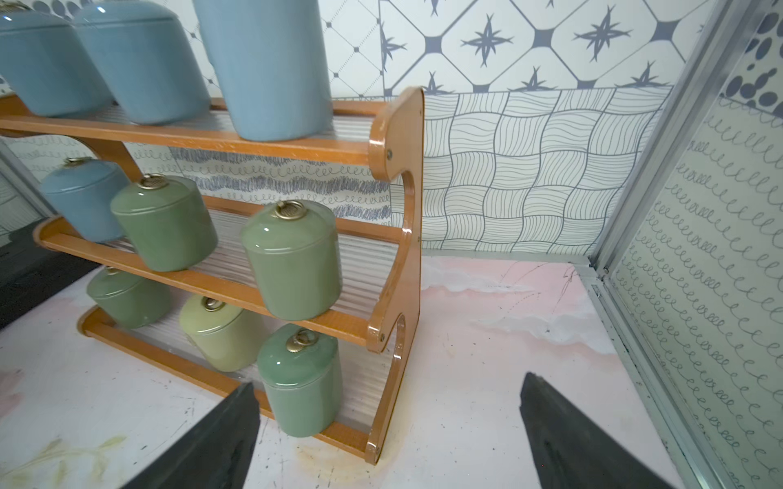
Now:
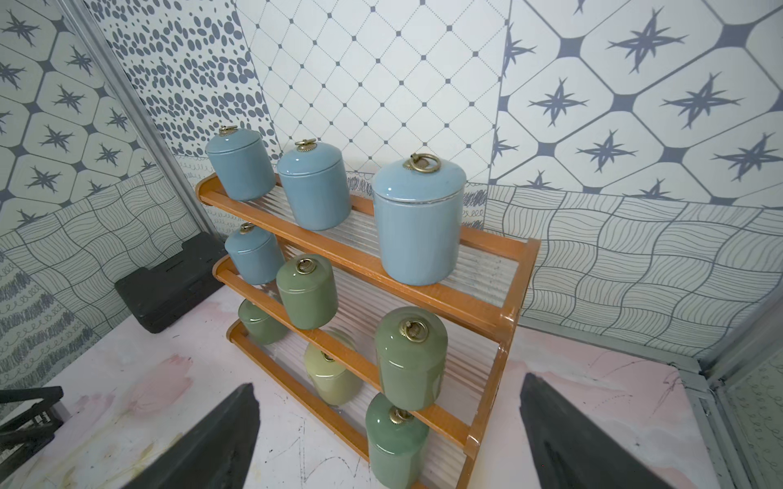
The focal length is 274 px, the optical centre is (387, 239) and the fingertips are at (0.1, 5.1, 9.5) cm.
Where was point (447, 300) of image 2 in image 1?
[312, 144]
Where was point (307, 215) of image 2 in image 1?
[136, 97]
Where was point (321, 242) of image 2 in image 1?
[164, 131]
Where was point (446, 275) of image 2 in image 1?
[317, 131]
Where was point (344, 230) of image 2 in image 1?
[202, 126]
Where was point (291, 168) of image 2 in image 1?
[92, 17]
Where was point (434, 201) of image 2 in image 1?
out of view
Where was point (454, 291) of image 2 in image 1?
[325, 140]
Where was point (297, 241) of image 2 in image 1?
[129, 135]
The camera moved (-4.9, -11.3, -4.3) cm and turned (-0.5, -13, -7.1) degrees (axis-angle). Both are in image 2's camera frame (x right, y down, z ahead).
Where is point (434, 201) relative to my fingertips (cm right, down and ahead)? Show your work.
Same point in image 1: out of view, so can't triangulate
Depth by eye ≈ 20.4 cm
Right of the camera ≈ 3.5 cm
Down from the camera ≈ -2.6 cm
From the fingertips = (right, down, depth) - fingertips = (3.5, -2.6, 20.4) - (0.1, 5.1, 9.5) = (3.4, -7.7, 10.9) cm
Between the fingers? no
